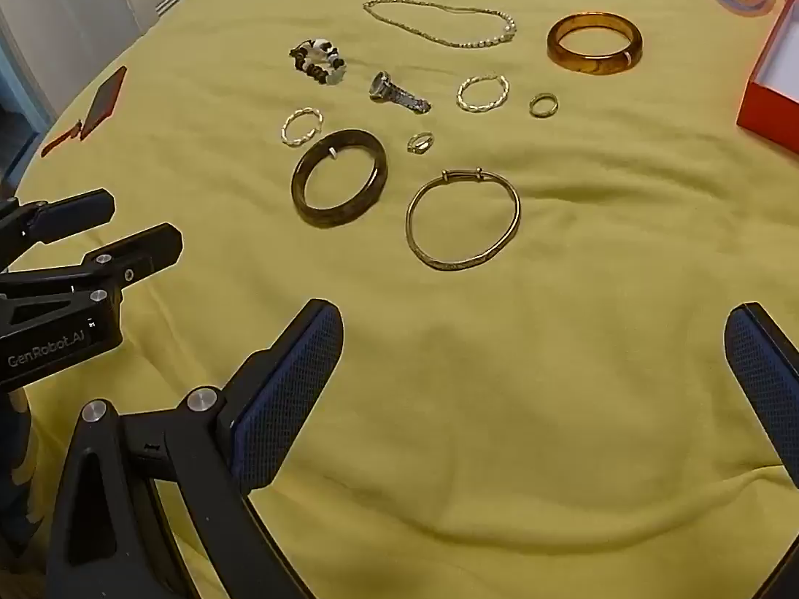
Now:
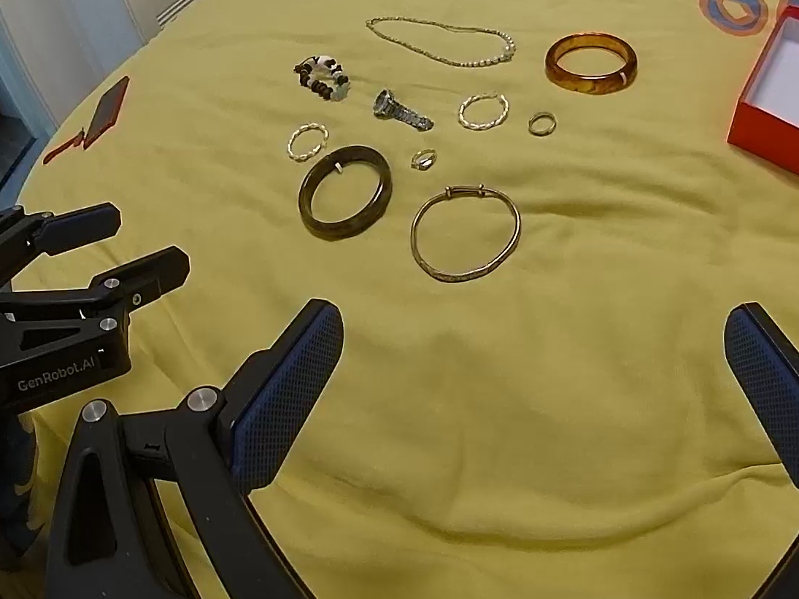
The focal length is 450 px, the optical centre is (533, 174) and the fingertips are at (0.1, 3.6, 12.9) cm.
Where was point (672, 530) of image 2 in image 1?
[680, 534]
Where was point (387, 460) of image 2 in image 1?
[375, 460]
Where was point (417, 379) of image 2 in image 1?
[406, 375]
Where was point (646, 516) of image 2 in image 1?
[652, 520]
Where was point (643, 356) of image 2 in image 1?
[649, 351]
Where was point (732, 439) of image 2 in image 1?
[744, 440]
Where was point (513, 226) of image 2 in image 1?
[513, 212]
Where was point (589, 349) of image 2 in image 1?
[592, 344]
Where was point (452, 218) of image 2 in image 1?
[449, 204]
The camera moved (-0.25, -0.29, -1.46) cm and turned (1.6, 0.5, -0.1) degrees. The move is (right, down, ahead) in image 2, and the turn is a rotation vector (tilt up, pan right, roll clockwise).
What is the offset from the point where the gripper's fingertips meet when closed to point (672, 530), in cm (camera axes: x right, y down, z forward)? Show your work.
In image 1: (680, 534)
Lens distortion: too large to triangulate
Depth by eye ≈ 14.2 cm
Right of the camera ≈ 6.0 cm
Down from the camera ≈ 15.4 cm
Offset = (right, down, depth) − fingertips = (6.0, 15.4, 14.2) − (0.1, 3.6, 12.9) = (5.9, 11.8, 1.3) cm
Between the fingers? no
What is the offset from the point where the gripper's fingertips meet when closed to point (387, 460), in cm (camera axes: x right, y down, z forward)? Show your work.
In image 1: (375, 460)
Lens distortion: too large to triangulate
Depth by eye ≈ 17.5 cm
Right of the camera ≈ -7.0 cm
Down from the camera ≈ 13.7 cm
Offset = (right, down, depth) − fingertips = (-7.0, 13.7, 17.5) − (0.1, 3.6, 12.9) = (-7.1, 10.1, 4.6) cm
Between the fingers? no
